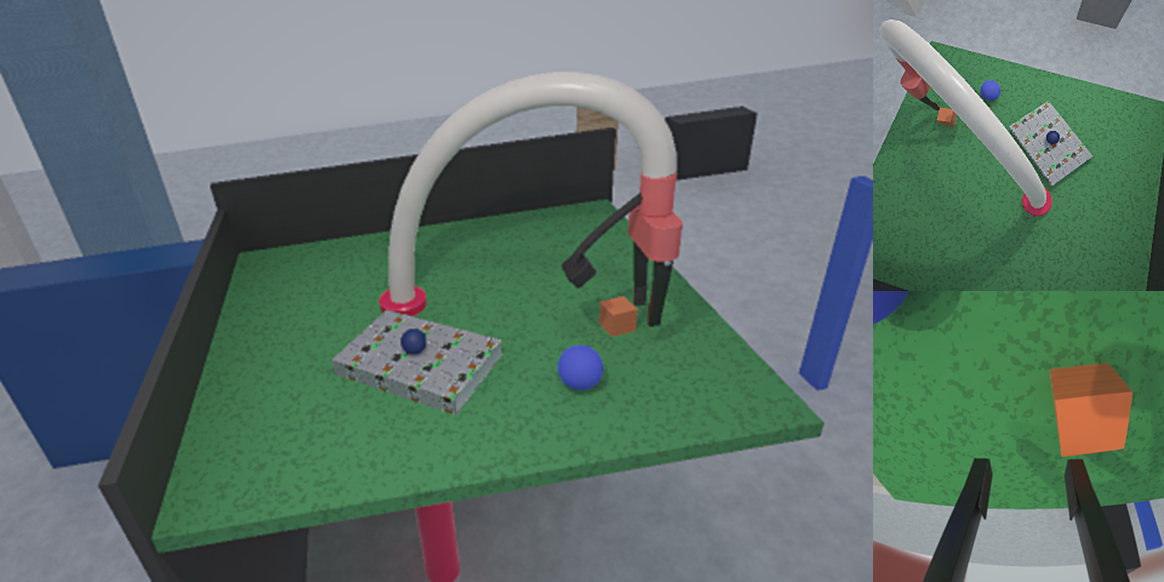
Which has the larger depth value, the spot at pixel (1150, 535) or the block at (1090, 408)? Answer: the spot at pixel (1150, 535)
is the spot at pixel (1054, 483) more distant from the lens than the spot at pixel (1004, 295)
Reply YES or NO. Answer: YES
Does the spot at pixel (996, 452) or the spot at pixel (1117, 304) sit farther from the camera? Answer: the spot at pixel (996, 452)
Tell me the distance between the spot at pixel (1116, 374) and the block at (1090, 408). Answer: 3.5 centimeters
